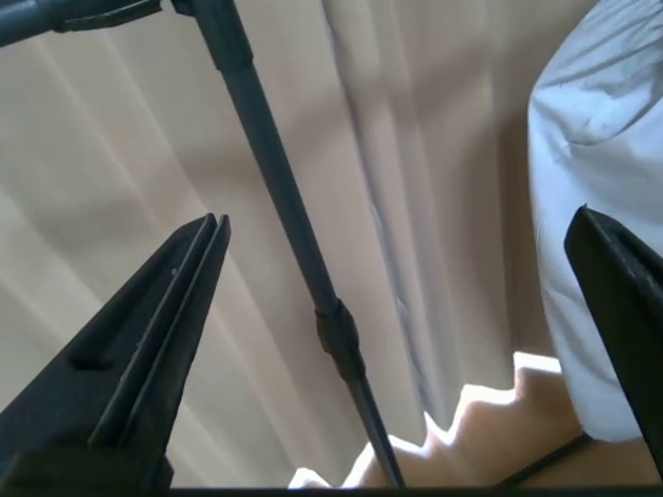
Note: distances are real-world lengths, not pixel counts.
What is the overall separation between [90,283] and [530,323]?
88.7 cm

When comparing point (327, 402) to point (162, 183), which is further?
point (327, 402)

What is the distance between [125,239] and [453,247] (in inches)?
20.05

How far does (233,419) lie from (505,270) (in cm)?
58.9

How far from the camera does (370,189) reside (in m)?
0.639

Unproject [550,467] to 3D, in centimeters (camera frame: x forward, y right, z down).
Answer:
(99.8, 48.0, 48.4)

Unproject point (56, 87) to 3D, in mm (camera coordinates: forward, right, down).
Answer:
(478, -274, -160)

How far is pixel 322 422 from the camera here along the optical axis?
3.086ft

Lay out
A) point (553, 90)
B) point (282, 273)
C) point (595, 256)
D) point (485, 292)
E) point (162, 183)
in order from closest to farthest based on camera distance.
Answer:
point (595, 256) < point (553, 90) < point (162, 183) < point (282, 273) < point (485, 292)

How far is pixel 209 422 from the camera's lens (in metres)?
0.839

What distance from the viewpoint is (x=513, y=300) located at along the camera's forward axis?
0.974 metres

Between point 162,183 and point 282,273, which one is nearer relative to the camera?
point 162,183

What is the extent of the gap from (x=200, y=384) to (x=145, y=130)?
0.451 m

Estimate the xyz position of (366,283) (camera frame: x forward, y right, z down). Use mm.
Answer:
(756, 54, 56)

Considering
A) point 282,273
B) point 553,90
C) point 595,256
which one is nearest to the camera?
point 595,256

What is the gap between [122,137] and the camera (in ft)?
1.700

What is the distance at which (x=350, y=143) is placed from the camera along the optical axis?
1.933 ft

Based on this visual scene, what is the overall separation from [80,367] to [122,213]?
0.526m

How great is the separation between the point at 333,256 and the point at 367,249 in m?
0.061

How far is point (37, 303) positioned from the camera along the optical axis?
624mm

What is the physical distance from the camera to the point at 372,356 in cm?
89.2

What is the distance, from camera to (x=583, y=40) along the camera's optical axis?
13.30 inches

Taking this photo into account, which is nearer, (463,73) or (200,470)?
(463,73)
